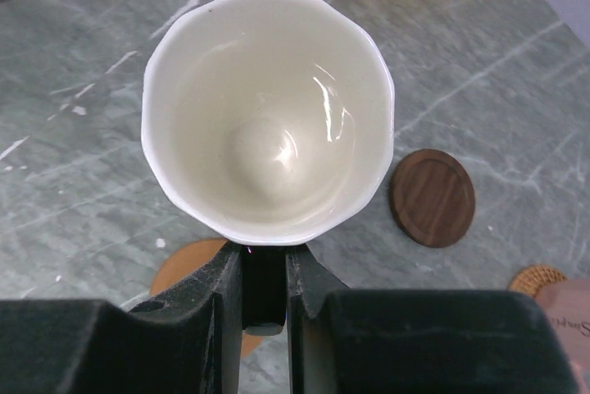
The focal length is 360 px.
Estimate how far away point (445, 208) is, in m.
0.32
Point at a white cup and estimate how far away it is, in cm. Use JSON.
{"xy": [266, 135], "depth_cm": 14.9}
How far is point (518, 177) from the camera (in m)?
0.36
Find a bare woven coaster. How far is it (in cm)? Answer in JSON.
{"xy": [539, 275], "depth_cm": 34.1}
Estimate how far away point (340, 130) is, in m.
0.14
